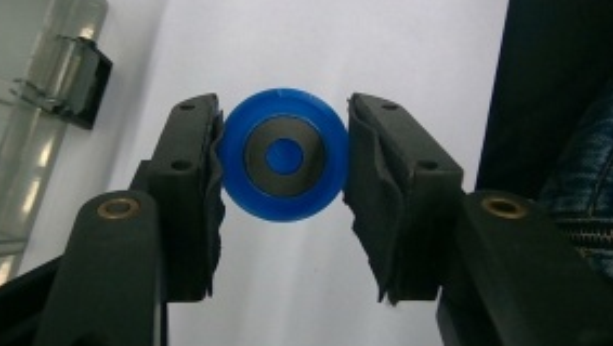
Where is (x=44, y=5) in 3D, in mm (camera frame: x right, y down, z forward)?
(-102, -65, 170)

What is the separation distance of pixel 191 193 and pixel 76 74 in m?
0.093

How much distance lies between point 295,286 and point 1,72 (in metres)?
0.137

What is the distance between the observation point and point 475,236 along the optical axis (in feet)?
0.232

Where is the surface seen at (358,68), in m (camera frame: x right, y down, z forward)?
(0.019, -0.040, 0.181)

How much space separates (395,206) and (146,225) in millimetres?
40

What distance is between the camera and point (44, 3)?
0.170 m

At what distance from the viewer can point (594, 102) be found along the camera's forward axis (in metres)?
0.271

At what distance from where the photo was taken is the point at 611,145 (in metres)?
0.244

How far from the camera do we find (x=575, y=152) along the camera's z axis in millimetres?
255

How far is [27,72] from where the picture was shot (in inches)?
4.96

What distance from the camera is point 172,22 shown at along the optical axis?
17.5 centimetres

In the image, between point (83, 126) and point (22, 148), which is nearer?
point (22, 148)

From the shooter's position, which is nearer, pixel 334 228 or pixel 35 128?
pixel 35 128

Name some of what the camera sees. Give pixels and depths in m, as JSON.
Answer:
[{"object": "blue disc", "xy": [282, 154], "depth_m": 0.096}]

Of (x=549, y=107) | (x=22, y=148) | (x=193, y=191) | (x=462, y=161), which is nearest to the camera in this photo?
(x=193, y=191)

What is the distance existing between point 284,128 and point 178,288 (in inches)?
1.44

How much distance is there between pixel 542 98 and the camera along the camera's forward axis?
0.279 m
